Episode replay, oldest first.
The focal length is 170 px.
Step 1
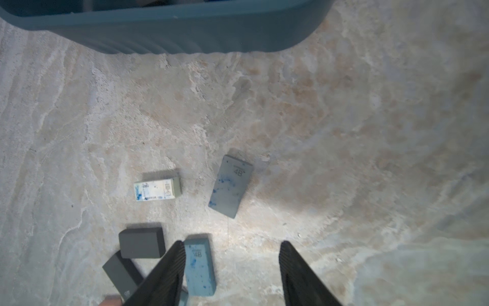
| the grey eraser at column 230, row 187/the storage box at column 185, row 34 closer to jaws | the grey eraser |
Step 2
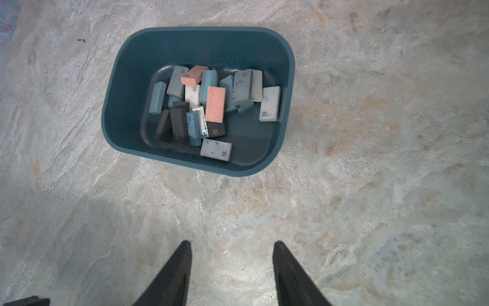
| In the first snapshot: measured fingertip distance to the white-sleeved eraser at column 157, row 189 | 9.2cm |
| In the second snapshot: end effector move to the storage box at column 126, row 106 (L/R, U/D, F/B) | left: 16.6cm / up: 2.9cm / forward: 20.2cm |
